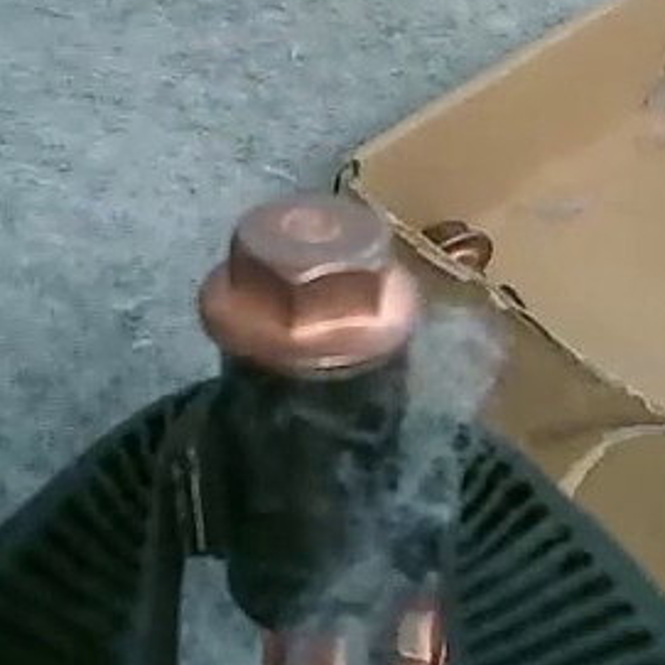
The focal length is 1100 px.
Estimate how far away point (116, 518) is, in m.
0.100
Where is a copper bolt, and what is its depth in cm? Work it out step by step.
Position in the image: (307, 298)
Edge pixels: (200, 303), (406, 268)
Span in the image = √((406 - 200)² + (303 - 268)²) = 209 px
Actual span ≈ 1.9 cm
Depth = focal length × actual span / span in the image = 1100 × 1.9 / 209 = 10.0 cm
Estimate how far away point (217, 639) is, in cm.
20.7
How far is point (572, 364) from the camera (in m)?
0.210
